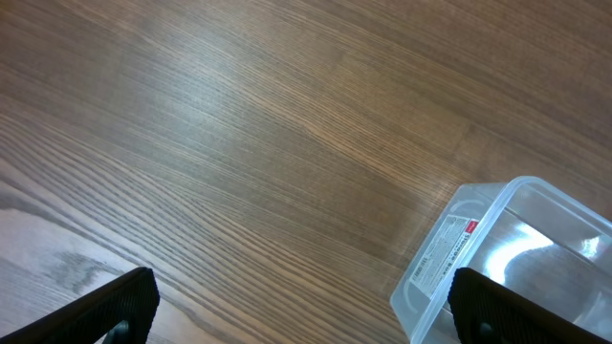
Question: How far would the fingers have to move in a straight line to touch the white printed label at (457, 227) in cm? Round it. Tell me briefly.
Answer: Looks like 24 cm.

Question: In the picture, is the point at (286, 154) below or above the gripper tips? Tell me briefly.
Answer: In the picture, the point at (286, 154) is above the gripper tips.

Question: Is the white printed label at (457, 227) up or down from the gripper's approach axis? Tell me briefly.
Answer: Shift down.

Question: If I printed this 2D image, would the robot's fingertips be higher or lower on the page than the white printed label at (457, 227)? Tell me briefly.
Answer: The robot's fingertips are lower in the 2D image.

